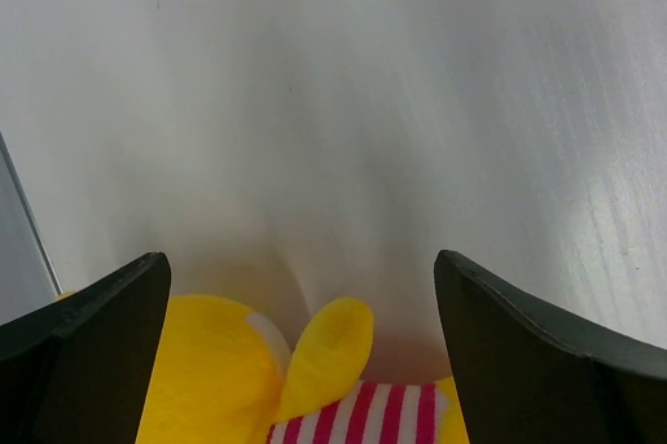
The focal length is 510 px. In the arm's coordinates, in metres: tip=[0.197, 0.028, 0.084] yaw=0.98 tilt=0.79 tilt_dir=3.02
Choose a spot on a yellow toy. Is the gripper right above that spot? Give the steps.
Yellow toy: pixel (257, 426)
Spot straight below the gripper: (371, 216)
Error right in the picture ≈ -0.023 m
Error up in the picture ≈ -0.067 m
Picture right, in the arm's axes = (cos(yaw), sin(yaw)) = (cos(0.98), sin(0.98)) = (0.557, 0.830)
Picture up, in the arm's axes = (-sin(yaw), cos(yaw)) = (-0.830, 0.557)
Move = error right · picture right + error up · picture up = -0.023 · (0.557, 0.830) + (-0.067) · (-0.830, 0.557) = (0.043, -0.056) m
New position = tip + move = (0.197, 0.028) + (0.043, -0.056) = (0.240, -0.028) m
Length of the move = √(0.043² + (-0.056)²) = 0.071 m
Lined up (within 0.02 m)? 0.071 ≥ 0.02, so no
